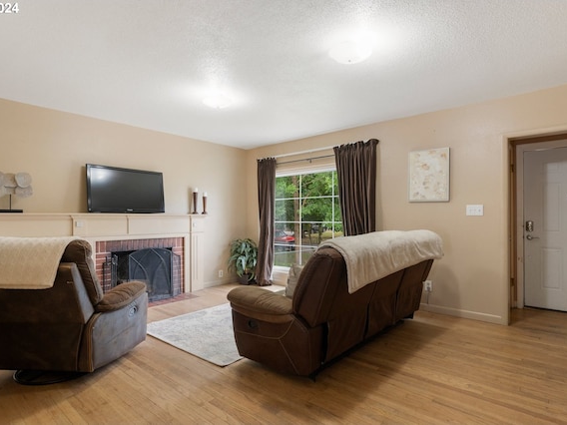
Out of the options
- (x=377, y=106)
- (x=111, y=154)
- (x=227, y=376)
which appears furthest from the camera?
(x=111, y=154)

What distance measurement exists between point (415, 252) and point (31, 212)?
164 inches

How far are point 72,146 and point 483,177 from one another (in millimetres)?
4909

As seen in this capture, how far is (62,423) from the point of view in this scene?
6.06ft

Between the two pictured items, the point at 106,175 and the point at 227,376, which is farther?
the point at 106,175

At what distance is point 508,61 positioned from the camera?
2.57 m

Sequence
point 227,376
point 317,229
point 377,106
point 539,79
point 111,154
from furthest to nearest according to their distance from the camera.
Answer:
point 317,229 → point 111,154 → point 377,106 → point 539,79 → point 227,376

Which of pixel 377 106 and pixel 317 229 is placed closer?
pixel 377 106

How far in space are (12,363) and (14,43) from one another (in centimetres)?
228

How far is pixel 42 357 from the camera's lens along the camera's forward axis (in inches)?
87.1

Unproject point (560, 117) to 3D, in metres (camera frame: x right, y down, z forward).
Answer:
(2.74, -0.94, 3.05)

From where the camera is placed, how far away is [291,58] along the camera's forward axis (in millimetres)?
2562

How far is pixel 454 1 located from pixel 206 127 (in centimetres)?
350

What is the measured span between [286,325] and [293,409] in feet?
1.60

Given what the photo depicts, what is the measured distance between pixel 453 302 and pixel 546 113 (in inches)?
88.7

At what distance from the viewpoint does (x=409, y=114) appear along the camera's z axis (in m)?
3.96

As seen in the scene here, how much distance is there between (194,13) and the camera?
2019 millimetres

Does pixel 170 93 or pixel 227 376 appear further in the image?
pixel 170 93

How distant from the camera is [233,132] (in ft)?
16.1

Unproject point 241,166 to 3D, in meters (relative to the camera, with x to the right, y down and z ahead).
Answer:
(-0.80, -0.88, 6.02)

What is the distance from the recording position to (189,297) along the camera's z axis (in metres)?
4.70

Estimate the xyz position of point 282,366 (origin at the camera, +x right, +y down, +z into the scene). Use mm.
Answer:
(-9, 1096, 2253)

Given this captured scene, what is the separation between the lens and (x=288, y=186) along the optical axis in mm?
5667
